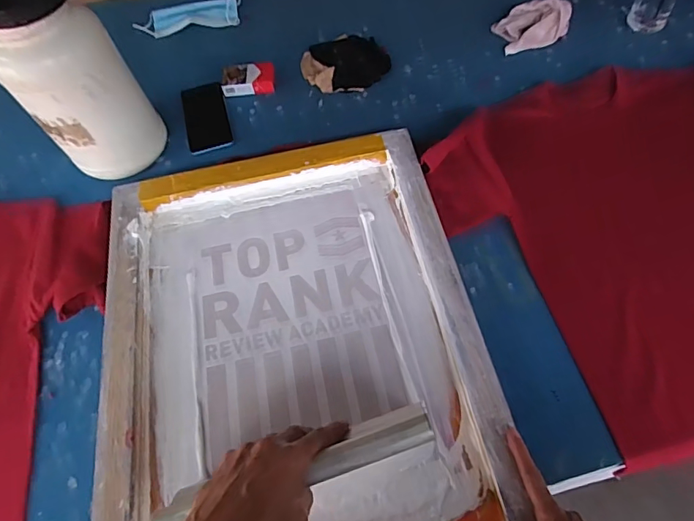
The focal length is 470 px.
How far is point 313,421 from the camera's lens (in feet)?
1.83

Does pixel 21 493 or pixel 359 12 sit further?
pixel 359 12

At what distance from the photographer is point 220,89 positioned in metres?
0.88

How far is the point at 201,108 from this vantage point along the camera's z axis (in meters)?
0.86

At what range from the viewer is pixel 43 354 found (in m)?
0.65

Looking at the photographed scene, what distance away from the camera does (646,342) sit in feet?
1.82

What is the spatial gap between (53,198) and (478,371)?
2.344ft

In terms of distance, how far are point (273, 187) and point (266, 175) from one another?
21mm

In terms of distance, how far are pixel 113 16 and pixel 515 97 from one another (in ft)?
2.69

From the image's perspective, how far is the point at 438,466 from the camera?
1.677ft

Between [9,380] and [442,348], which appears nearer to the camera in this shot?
[442,348]

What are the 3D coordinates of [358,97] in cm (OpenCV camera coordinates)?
(2.4, -29.1, 85.1)

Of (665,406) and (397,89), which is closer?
(665,406)

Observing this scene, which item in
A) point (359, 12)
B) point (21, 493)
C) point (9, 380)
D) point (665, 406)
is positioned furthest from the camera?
point (359, 12)

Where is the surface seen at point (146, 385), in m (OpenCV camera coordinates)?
(-0.247, 0.156, 0.600)

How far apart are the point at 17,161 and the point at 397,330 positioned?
721mm

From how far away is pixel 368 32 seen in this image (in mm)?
942

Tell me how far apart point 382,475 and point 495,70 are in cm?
71.6

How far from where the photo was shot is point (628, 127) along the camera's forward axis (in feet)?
2.38

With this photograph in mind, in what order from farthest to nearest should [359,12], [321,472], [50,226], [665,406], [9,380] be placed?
[359,12], [50,226], [9,380], [665,406], [321,472]

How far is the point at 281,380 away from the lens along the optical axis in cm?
59.0

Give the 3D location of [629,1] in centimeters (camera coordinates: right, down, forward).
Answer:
(56.2, -51.1, 89.7)

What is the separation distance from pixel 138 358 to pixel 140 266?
5.42 inches
